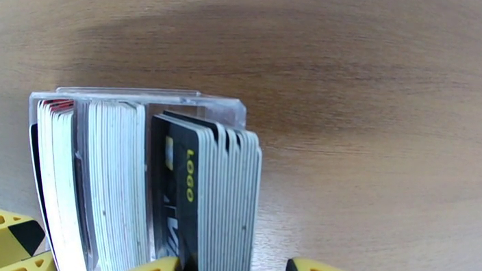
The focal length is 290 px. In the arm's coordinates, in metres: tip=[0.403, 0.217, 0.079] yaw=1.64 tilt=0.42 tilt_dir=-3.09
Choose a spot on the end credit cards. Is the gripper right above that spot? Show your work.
End credit cards: pixel (209, 200)
Where the gripper would land: (252, 260)
Gap right in the image ≈ -0.012 m
Gap up in the image ≈ 0.026 m
Image right, in the arm's axes = (cos(yaw), sin(yaw)) = (cos(1.64), sin(1.64)) = (-0.069, 0.998)
Image up, in the arm's axes = (-sin(yaw), cos(yaw)) = (-0.998, -0.069)
Move = gap right × image right + gap up × image up = -0.012 × (-0.069, 0.998) + 0.026 × (-0.998, -0.069) = (-0.025, -0.014) m
Target = tip + move = (0.403, 0.217) + (-0.025, -0.014) = (0.378, 0.203) m
Length of the move = √((-0.025)² + (-0.014)²) = 0.029 m
Lined up (within 0.02 m)? 0.029 ≥ 0.02, so no
